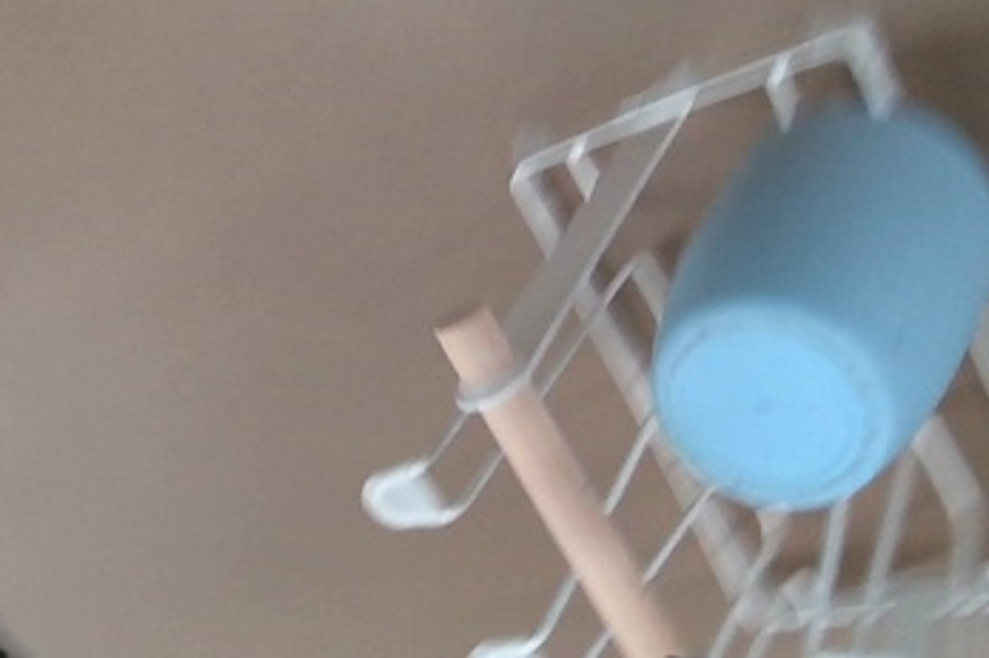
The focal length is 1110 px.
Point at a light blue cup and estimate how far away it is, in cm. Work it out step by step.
Position in the image: (825, 309)
Endpoints: (696, 232), (953, 374)
Apparent span = sqrt((953 - 696)^2 + (374 - 232)^2) = 294 px
Real span ≈ 6.4 cm
Depth = focal length * real span / apparent span = 1110 * 6.4 / 294 = 24.2 cm
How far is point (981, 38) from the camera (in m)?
0.324
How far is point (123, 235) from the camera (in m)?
0.536
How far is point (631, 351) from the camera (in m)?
0.439
